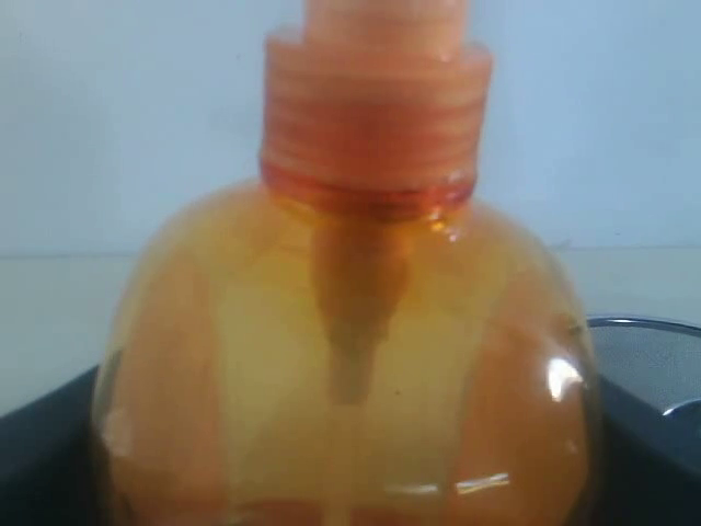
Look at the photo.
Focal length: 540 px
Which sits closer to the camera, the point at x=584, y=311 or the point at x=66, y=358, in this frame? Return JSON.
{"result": "point at x=66, y=358"}
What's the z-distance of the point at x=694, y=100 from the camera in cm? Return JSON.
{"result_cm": 47.4}
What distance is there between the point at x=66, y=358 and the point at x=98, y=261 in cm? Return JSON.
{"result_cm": 14.1}
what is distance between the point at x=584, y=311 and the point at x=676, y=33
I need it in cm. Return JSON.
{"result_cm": 24.0}
